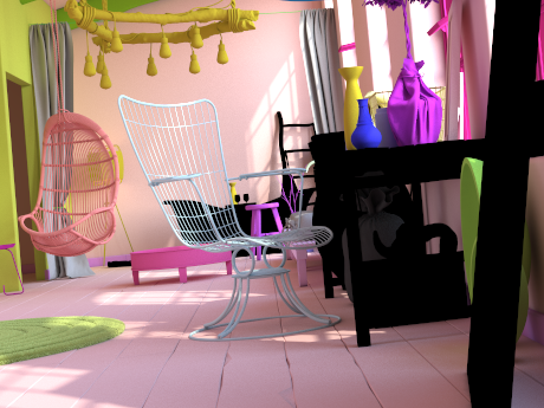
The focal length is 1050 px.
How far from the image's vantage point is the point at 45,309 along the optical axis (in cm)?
792

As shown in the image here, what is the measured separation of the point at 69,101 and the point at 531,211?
849 cm

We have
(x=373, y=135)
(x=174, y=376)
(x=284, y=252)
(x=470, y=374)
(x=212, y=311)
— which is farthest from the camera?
(x=212, y=311)

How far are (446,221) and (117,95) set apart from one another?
8396 mm

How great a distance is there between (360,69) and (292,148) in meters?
8.95

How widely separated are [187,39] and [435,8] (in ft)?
11.9

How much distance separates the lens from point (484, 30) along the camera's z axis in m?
4.45

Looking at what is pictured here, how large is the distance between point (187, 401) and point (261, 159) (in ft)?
33.1

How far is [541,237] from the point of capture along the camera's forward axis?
3.86 meters

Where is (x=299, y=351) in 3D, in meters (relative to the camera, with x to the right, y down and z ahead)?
(0.12, 0.61, 4.40)

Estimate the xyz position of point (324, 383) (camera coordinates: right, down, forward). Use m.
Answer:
(0.18, 0.61, 3.63)

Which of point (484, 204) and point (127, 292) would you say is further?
point (127, 292)

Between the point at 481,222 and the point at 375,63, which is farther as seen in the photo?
the point at 375,63

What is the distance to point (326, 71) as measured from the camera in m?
11.7

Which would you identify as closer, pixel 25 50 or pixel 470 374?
pixel 470 374

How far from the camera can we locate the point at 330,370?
3.86m

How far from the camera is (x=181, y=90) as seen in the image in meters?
13.6

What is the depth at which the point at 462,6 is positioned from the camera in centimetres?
483

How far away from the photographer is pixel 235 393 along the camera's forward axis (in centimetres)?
364

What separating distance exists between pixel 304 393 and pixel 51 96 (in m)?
8.71

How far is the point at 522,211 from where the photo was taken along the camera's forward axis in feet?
7.74

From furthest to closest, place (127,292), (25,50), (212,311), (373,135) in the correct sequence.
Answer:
(25,50), (127,292), (212,311), (373,135)

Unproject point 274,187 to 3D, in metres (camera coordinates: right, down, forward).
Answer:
(0.05, -0.22, 13.62)
